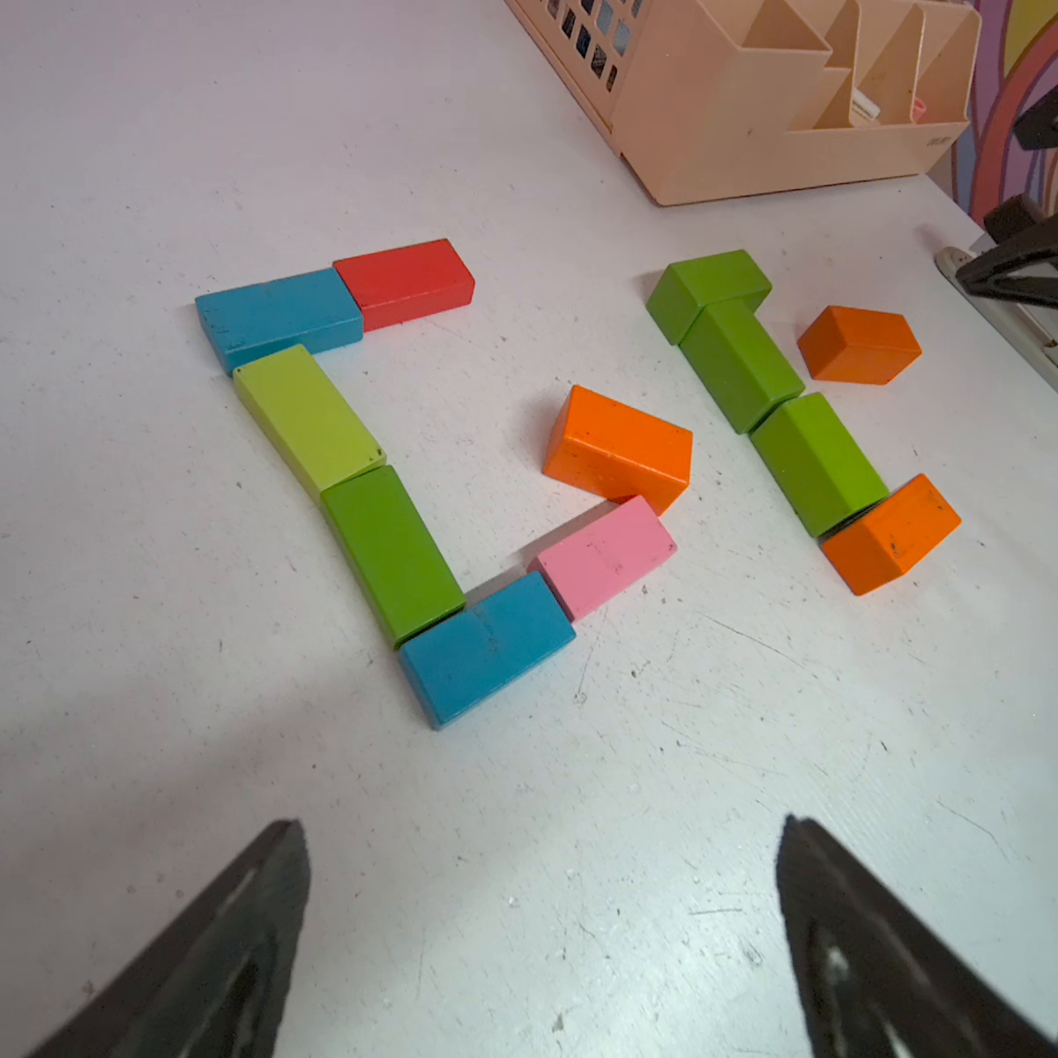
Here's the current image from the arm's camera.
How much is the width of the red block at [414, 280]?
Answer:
0.031 m
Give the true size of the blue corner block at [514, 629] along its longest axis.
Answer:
0.060 m
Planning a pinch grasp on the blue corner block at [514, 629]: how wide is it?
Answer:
0.029 m
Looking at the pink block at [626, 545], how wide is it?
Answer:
0.028 m
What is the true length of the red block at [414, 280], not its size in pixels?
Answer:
0.057 m
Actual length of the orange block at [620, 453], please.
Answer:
0.062 m
